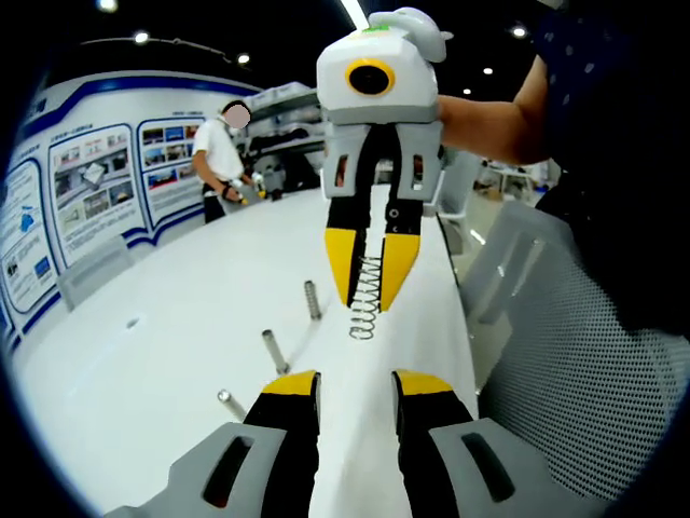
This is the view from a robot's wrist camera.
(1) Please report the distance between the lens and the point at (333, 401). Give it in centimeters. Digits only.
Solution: 19.3
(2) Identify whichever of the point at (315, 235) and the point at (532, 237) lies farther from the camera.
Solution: point at (315, 235)
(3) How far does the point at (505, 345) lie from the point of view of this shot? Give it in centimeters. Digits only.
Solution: 19.5
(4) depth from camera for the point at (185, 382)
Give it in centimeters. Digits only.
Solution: 20.3
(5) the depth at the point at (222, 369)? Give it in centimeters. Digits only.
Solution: 22.9
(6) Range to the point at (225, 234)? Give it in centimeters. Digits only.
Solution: 82.6
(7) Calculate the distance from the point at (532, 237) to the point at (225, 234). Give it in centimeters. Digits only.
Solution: 95.6
